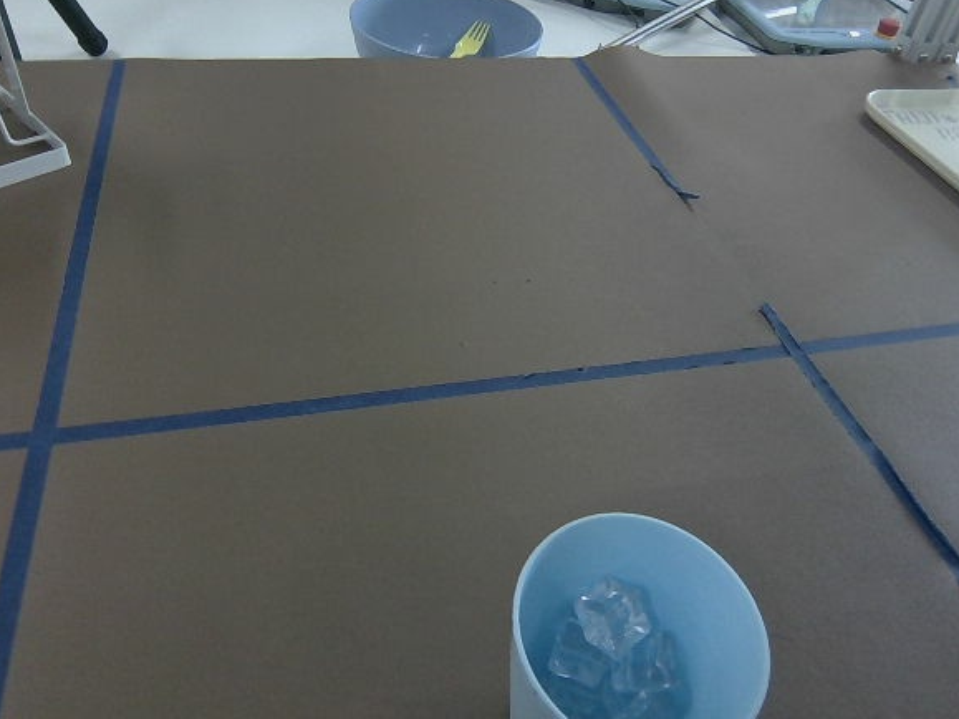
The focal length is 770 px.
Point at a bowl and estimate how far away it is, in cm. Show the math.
Position in the image: (401, 22)
Endpoints: (351, 20), (539, 20)
Size in the image = 539 - 351 = 188 px
Actual size: about 19.3 cm
Depth = focal length * actual size / size in the image = 770 * 19.3 / 188 = 79.0 cm
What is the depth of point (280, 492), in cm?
34.5
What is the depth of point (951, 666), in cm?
31.8
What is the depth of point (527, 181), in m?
0.561
